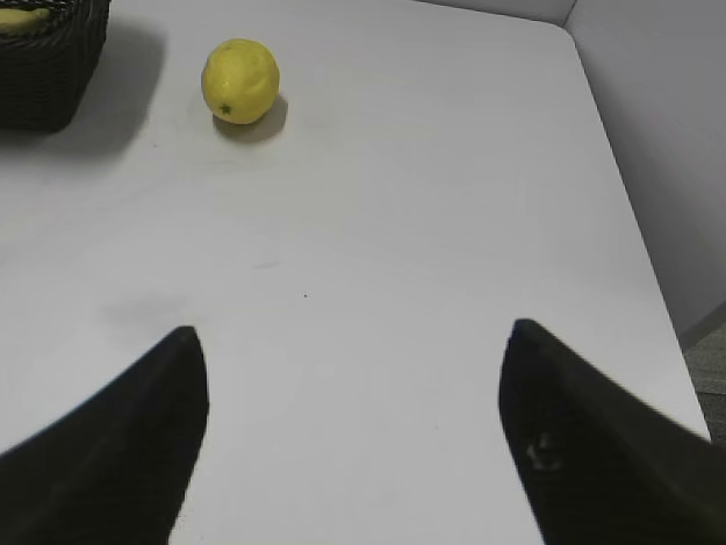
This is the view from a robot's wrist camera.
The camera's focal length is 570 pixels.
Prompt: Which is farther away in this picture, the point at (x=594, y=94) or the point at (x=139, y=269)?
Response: The point at (x=594, y=94)

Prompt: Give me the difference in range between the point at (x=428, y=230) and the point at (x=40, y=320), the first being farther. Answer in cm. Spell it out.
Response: Eight centimetres

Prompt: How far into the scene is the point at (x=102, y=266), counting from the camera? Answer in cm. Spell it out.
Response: Forty-one centimetres

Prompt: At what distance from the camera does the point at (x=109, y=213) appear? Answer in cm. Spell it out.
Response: Forty-four centimetres

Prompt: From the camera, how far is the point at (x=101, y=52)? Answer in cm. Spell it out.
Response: Fifty-five centimetres

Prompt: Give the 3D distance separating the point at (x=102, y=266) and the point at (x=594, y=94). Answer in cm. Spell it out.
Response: Fifty-five centimetres

